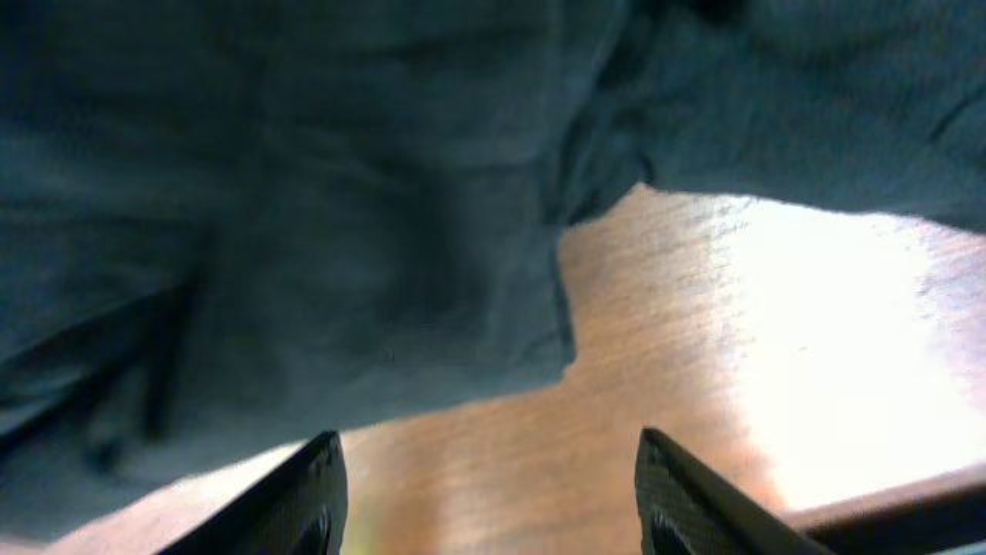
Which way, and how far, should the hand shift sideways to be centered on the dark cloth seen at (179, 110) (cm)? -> 6.8cm to the left.
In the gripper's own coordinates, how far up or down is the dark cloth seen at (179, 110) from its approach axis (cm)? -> 5.8cm up.
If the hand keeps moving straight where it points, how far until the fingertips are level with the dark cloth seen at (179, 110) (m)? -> 0.043m.
